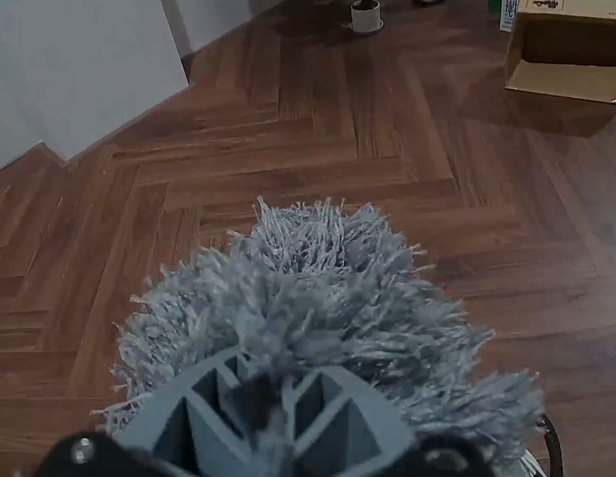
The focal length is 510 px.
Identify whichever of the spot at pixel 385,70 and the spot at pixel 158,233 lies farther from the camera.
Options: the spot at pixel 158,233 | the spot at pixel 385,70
the spot at pixel 385,70
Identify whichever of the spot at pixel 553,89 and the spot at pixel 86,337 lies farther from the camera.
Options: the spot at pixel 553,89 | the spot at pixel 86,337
the spot at pixel 553,89
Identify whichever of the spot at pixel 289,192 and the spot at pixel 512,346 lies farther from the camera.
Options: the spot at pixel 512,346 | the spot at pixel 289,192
the spot at pixel 289,192
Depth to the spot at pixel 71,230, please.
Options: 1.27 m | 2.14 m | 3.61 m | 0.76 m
1.27 m
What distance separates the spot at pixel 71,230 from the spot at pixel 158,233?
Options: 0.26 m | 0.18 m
0.26 m
